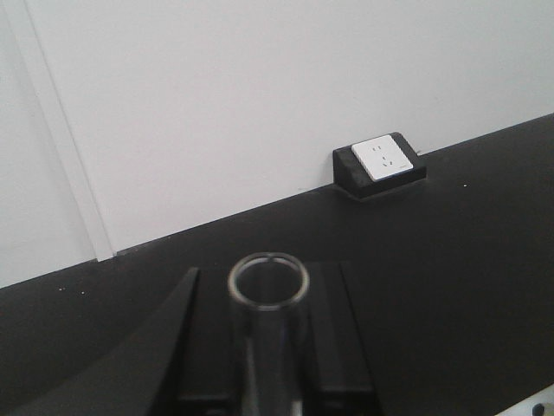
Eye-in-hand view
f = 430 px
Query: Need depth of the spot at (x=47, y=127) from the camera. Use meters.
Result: about 0.602 meters
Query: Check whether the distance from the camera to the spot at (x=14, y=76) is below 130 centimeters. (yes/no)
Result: yes
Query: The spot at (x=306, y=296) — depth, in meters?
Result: about 0.091 meters
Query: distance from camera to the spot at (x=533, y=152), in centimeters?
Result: about 83.1 centimeters
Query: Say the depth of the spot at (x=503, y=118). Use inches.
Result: about 37.4 inches
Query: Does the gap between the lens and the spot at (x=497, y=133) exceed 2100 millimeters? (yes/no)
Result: no
